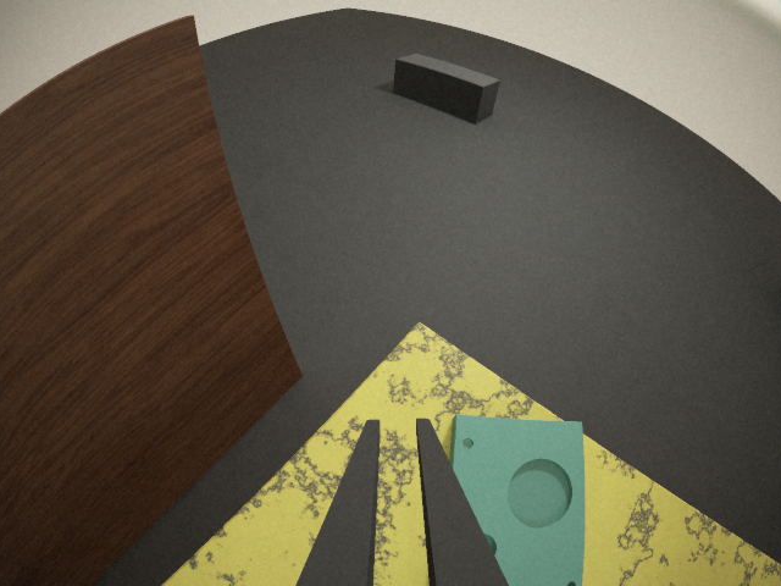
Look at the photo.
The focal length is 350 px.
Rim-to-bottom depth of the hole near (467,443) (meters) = 0.003
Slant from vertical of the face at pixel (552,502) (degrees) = 90
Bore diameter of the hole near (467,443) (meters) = 0.008
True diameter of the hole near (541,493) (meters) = 0.051
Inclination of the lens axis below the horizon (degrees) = 54
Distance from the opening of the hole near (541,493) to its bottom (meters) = 0.005
